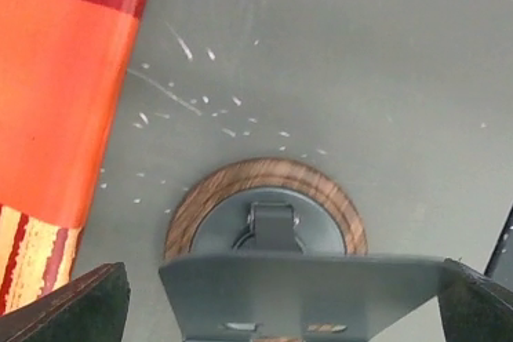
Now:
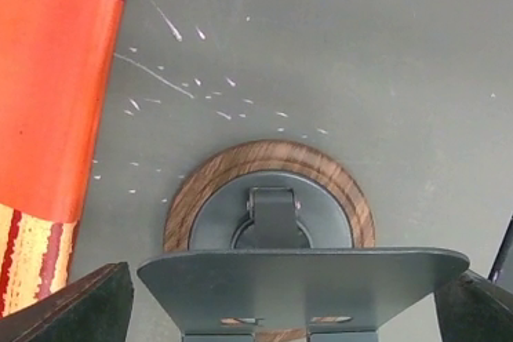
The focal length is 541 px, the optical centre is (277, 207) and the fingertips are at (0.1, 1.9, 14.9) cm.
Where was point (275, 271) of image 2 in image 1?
[277, 278]
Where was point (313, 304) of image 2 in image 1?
[310, 312]
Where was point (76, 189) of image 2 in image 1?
[83, 196]
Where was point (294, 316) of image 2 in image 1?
[291, 324]
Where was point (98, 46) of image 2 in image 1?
[113, 61]
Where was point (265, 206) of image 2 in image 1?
[265, 220]
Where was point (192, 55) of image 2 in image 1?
[201, 74]
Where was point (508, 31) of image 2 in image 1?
[498, 65]
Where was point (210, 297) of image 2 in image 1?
[214, 301]
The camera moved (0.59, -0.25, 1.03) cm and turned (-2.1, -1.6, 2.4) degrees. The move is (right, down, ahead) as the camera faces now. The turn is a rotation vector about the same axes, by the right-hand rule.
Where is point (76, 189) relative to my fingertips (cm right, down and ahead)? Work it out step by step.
Same point in image 1: (83, 196)
Lens distortion: small
Corrected for the turn = (83, 196) rotated by (2.1, 1.6, -2.4) degrees = (99, 184)
Shift in x = 99 - 76 = 23 px
Pixels from centre = 99 - 277 = -178 px
Depth = (focal length * move right - pixels from centre * move ahead) / shift = (541 * 0.59 - (-178) * 1.03) / 23 = (319.19 - (-183.34)) / 23 = 502.53 / 23 = 21.8 cm
Right of the camera = (x - centre x) * depth / focal length = (76 - 277) * 21.8 / 541 = -8.1 cm
Down from the camera = (y - centre y) * depth / focal length = (189 - 207) * 21.8 / 541 = -0.7 cm
From the fingertips = (right, down, depth) - fingertips = (-8.1, -0.7, 21.8) - (0.1, 1.9, 14.9) = (-8.2, -2.6, 6.9) cm
Between the fingers? no
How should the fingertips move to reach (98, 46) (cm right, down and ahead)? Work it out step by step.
Same point in image 1: (113, 61)
Lens distortion: small
Corrected for the turn = (113, 61) rotated by (2.1, 1.6, -2.4) degrees = (121, 48)
Shift in x = 121 - 98 = 23 px
Pixels from centre = 121 - 277 = -156 px
Depth = (focal length * move right - pixels from centre * move ahead) / shift = (541 * 0.59 - (-156) * 1.03) / 23 = (319.19 - (-160.68)) / 23 = 479.87 / 23 = 20.9 cm
Right of the camera = (x - centre x) * depth / focal length = (98 - 277) * 20.9 / 541 = -6.9 cm
Down from the camera = (y - centre y) * depth / focal length = (46 - 207) * 20.9 / 541 = -6.2 cm
From the fingertips = (right, down, depth) - fingertips = (-6.9, -6.2, 20.9) - (0.1, 1.9, 14.9) = (-7.0, -8.1, 6.0) cm
Between the fingers? no
